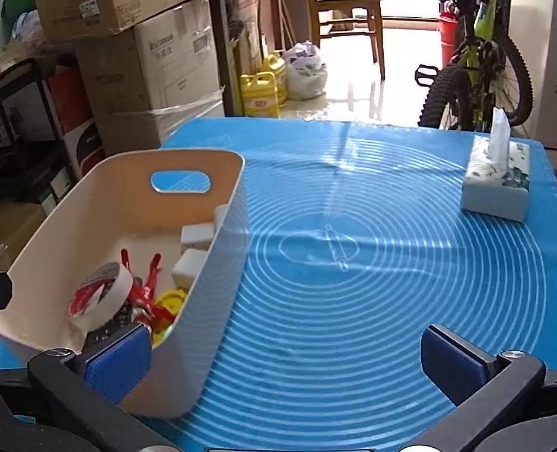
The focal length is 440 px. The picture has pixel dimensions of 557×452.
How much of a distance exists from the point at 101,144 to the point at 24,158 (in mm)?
268

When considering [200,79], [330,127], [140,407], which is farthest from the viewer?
[200,79]

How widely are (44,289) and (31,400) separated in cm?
39.8

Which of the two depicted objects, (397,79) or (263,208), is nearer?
(263,208)

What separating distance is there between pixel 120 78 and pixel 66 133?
10.11 inches

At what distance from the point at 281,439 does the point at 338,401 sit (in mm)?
61

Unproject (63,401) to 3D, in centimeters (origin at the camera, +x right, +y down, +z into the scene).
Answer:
(-4.0, 3.2, 7.1)

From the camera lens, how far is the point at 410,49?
253.9 centimetres

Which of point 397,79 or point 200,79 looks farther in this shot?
point 397,79

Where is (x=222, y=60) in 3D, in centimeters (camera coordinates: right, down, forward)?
(-19.8, -57.9, 147.4)

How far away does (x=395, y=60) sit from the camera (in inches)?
94.64

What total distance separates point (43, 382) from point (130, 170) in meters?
0.497

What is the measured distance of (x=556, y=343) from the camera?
37.5cm

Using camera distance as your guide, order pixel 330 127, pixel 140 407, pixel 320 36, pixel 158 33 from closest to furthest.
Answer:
pixel 140 407
pixel 330 127
pixel 158 33
pixel 320 36

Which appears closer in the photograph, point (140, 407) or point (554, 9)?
point (140, 407)

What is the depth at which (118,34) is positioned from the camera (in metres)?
1.047

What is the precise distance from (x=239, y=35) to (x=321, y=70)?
46.2cm

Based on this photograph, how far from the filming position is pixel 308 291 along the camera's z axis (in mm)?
480

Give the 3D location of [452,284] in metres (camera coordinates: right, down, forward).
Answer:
(0.191, 0.065, 0.460)

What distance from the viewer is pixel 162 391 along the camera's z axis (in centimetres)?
32.7

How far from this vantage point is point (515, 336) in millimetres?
392

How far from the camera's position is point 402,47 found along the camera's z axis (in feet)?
8.547

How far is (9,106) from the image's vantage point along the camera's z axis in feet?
3.955
